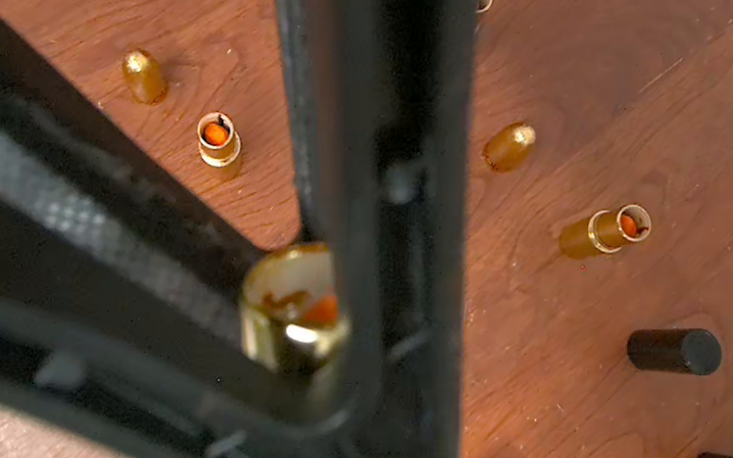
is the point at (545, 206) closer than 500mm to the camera Yep.
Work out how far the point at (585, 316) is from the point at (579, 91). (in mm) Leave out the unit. 120
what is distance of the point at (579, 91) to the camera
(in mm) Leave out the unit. 370
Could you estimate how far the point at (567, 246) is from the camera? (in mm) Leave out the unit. 347
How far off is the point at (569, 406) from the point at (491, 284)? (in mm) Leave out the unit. 70
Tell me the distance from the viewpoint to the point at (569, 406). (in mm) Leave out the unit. 342
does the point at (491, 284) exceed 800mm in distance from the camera Nope.
